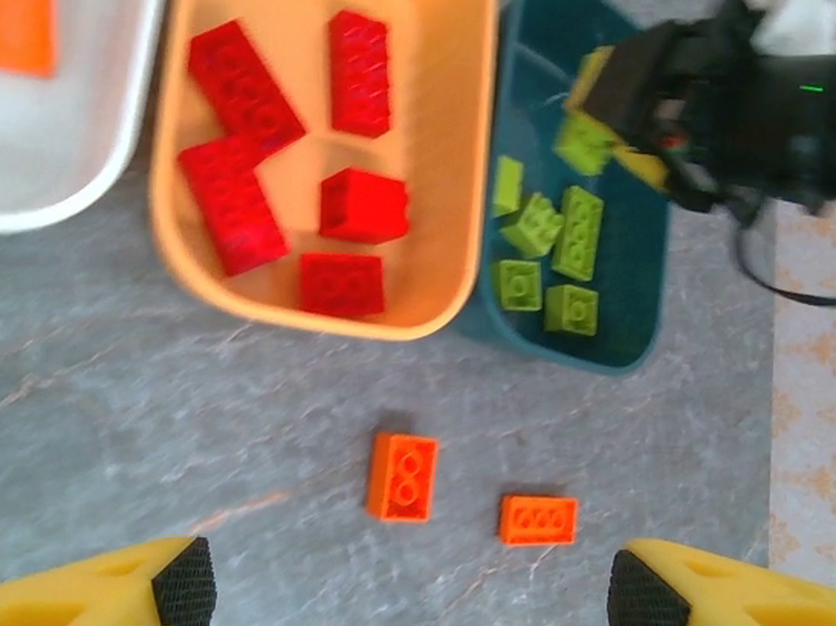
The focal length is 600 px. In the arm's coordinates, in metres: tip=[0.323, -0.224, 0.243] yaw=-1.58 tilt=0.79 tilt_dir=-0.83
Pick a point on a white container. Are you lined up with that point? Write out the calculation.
White container: at (75, 190)
Where the gripper would land if lowered vertically: (126, 441)
Offset right in the image ≈ -0.030 m
Offset up in the image ≈ 0.099 m
Image right, in the arm's axes = (cos(yaw), sin(yaw)) = (cos(-1.58), sin(-1.58)) = (-0.009, -1.000)
Image up, in the arm's axes = (-sin(yaw), cos(yaw)) = (1.000, -0.009)
Move = offset right × image right + offset up × image up = -0.030 × (-0.009, -1.000) + 0.099 × (1.000, -0.009) = (0.099, 0.029) m
New position = tip + move = (0.323, -0.224) + (0.099, 0.029) = (0.422, -0.195) m
Length of the move = √(0.099² + 0.029²) = 0.103 m
Lined up (within 0.02 m)? 0.103 ≥ 0.02, so no
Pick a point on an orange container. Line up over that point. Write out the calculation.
Orange container: at (167, 220)
Where the gripper would land if lowered vertically: (126, 441)
Offset right in the image ≈ 0.002 m
Offset up in the image ≈ 0.091 m
Image right, in the arm's axes = (cos(yaw), sin(yaw)) = (cos(-1.58), sin(-1.58)) = (-0.009, -1.000)
Image up, in the arm's axes = (-sin(yaw), cos(yaw)) = (1.000, -0.009)
Move = offset right × image right + offset up × image up = 0.002 × (-0.009, -1.000) + 0.091 × (1.000, -0.009) = (0.091, -0.003) m
New position = tip + move = (0.323, -0.224) + (0.091, -0.003) = (0.414, -0.227) m
Length of the move = √(0.091² + (-0.003)²) = 0.091 m
Lined up before the move (within 0.02 m)? 0.091 ≥ 0.02, so no
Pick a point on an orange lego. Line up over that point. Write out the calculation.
Orange lego: at (11, 19)
Where the gripper would land if lowered vertically: (126, 441)
Offset right in the image ≈ -0.050 m
Offset up in the image ≈ 0.178 m
Image right, in the arm's axes = (cos(yaw), sin(yaw)) = (cos(-1.58), sin(-1.58)) = (-0.009, -1.000)
Image up, in the arm's axes = (-sin(yaw), cos(yaw)) = (1.000, -0.009)
Move = offset right × image right + offset up × image up = -0.050 × (-0.009, -1.000) + 0.178 × (1.000, -0.009) = (0.178, 0.048) m
New position = tip + move = (0.323, -0.224) + (0.178, 0.048) = (0.501, -0.176) m
Length of the move = √(0.178² + 0.048²) = 0.184 m
Lined up before the move (within 0.02 m)? 0.184 ≥ 0.02, so no
